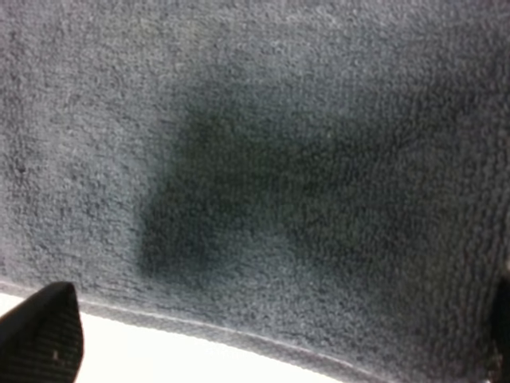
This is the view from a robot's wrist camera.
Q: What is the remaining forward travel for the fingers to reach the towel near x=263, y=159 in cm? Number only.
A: 1.5
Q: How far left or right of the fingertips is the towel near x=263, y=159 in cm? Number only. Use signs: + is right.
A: -0.2
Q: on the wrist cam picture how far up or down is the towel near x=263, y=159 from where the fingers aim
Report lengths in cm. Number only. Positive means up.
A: 3.6
